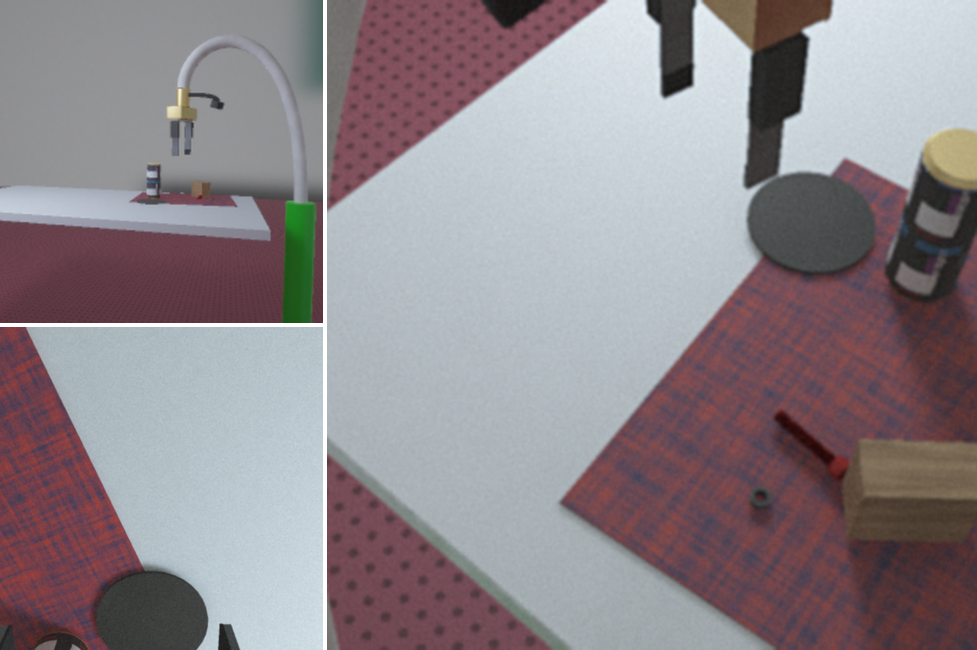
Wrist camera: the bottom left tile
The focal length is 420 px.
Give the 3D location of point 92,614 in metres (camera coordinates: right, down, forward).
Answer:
(-0.062, 0.113, 0.370)

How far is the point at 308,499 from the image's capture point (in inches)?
13.30

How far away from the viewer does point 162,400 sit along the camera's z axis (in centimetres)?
31.1

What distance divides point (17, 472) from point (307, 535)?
9.45 inches

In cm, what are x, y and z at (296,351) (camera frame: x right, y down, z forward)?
(9.4, -9.6, 30.1)

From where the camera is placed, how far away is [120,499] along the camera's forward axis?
0.34m

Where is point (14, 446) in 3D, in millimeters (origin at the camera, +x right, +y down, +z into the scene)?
(-115, -33, 318)

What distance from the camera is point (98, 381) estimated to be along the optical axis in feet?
1.00

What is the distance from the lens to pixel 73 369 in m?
0.30

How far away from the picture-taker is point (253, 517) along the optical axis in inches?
13.49

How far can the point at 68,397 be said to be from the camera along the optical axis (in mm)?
309

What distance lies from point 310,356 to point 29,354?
0.656ft

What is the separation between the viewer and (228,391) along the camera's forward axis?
1.014 ft

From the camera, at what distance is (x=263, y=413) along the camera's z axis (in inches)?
12.40
